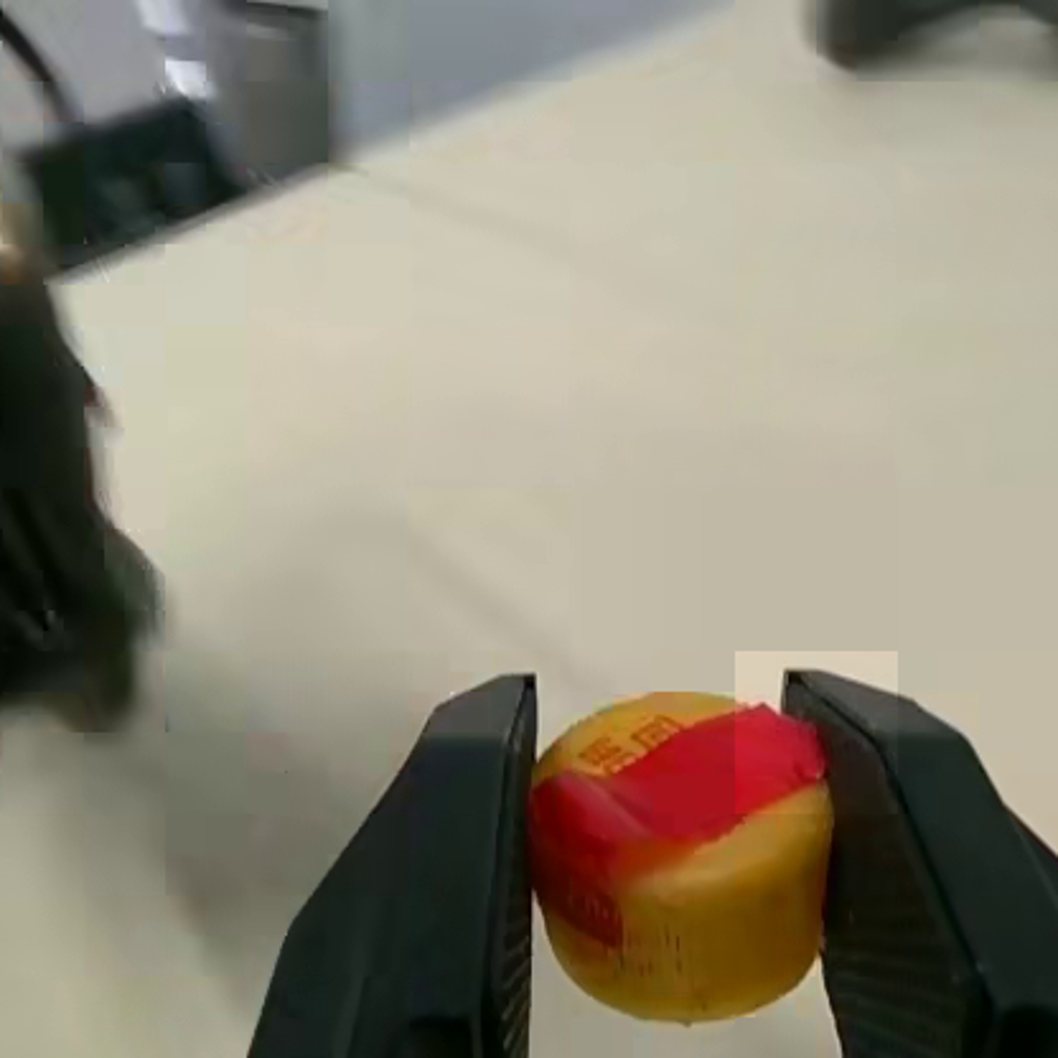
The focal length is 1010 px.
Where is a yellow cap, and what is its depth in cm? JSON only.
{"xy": [680, 853], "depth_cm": 7.6}
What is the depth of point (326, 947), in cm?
6.4
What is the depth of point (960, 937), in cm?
6.2
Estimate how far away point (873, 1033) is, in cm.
7.3
